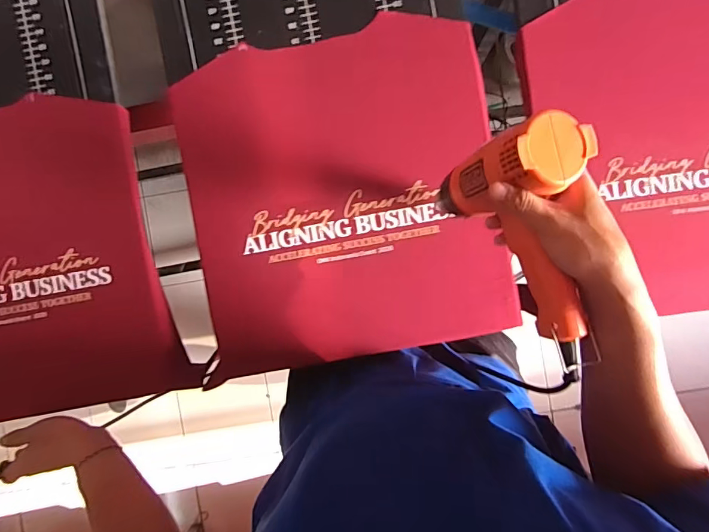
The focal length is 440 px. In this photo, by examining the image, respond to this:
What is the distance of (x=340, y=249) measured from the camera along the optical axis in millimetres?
576

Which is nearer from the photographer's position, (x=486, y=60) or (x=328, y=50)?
(x=328, y=50)

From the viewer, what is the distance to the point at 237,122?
0.571m

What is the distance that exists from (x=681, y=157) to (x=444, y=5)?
0.363 m

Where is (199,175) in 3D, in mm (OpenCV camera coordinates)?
(-204, -120, 577)

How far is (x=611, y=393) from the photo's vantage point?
0.382 m

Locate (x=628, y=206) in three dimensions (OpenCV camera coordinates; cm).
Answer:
(35.5, -7.8, 56.1)

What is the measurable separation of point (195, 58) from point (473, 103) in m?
0.373

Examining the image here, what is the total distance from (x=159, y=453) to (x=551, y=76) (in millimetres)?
1639

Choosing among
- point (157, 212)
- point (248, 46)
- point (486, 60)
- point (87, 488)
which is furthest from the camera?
point (157, 212)

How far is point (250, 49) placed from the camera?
573mm

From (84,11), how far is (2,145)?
0.718 ft

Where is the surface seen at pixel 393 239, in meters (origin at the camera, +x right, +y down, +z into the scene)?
(0.052, -0.035, 0.575)

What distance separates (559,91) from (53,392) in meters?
0.778

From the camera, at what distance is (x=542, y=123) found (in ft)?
1.092

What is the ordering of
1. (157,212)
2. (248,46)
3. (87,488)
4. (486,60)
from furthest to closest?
(157,212)
(486,60)
(248,46)
(87,488)

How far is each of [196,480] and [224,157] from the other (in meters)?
1.420

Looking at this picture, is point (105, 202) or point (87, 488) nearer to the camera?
point (87, 488)

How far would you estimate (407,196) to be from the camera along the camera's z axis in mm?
571

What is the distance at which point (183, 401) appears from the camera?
159.7 cm

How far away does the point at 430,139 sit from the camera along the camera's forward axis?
0.563 m

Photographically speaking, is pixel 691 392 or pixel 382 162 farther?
pixel 691 392

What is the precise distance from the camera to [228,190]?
581mm
